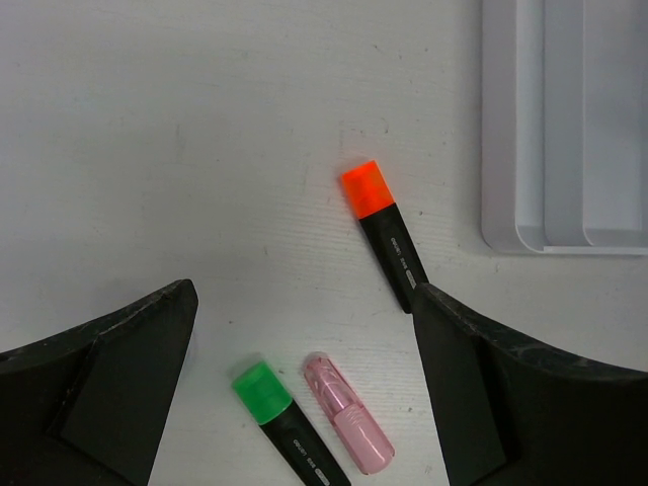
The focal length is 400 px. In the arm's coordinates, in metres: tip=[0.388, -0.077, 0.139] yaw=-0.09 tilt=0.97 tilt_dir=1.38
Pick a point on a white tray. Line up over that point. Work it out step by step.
White tray: at (565, 157)
Where the gripper would land: (283, 285)
Offset right in the picture ≈ 0.190 m
Offset up in the picture ≈ 0.086 m
Picture right, in the arm's axes = (cos(yaw), sin(yaw)) = (cos(-0.09), sin(-0.09)) = (0.996, -0.090)
Picture up, in the arm's axes = (-sin(yaw), cos(yaw)) = (0.090, 0.996)
Move = offset right · picture right + offset up · picture up = 0.190 · (0.996, -0.090) + 0.086 · (0.090, 0.996) = (0.197, 0.069) m
New position = tip + move = (0.388, -0.077) + (0.197, 0.069) = (0.585, -0.008) m
Distance to move = √(0.197² + 0.069²) = 0.209 m
Lined up already (within 0.02 m)? 0.209 ≥ 0.02, so no
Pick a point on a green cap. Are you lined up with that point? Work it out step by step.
Green cap: at (257, 387)
Where the gripper would land: (283, 285)
Offset right in the picture ≈ -0.016 m
Offset up in the picture ≈ -0.064 m
Picture right, in the arm's axes = (cos(yaw), sin(yaw)) = (cos(-0.09), sin(-0.09)) = (0.996, -0.090)
Picture up, in the arm's axes = (-sin(yaw), cos(yaw)) = (0.090, 0.996)
Move = offset right · picture right + offset up · picture up = -0.016 · (0.996, -0.090) + (-0.064) · (0.090, 0.996) = (-0.022, -0.062) m
New position = tip + move = (0.388, -0.077) + (-0.022, -0.062) = (0.366, -0.139) m
Distance to move = √((-0.022)² + (-0.062)²) = 0.066 m
Lined up (within 0.02 m)? 0.066 ≥ 0.02, so no
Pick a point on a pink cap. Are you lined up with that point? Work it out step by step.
Pink cap: at (370, 448)
Where the gripper would land: (283, 285)
Offset right in the picture ≈ 0.057 m
Offset up in the picture ≈ -0.106 m
Picture right, in the arm's axes = (cos(yaw), sin(yaw)) = (cos(-0.09), sin(-0.09)) = (0.996, -0.090)
Picture up, in the arm's axes = (-sin(yaw), cos(yaw)) = (0.090, 0.996)
Move = offset right · picture right + offset up · picture up = 0.057 · (0.996, -0.090) + (-0.106) · (0.090, 0.996) = (0.047, -0.111) m
New position = tip + move = (0.388, -0.077) + (0.047, -0.111) = (0.435, -0.188) m
Distance to move = √(0.047² + (-0.111)²) = 0.121 m
Lined up (within 0.02 m)? 0.121 ≥ 0.02, so no
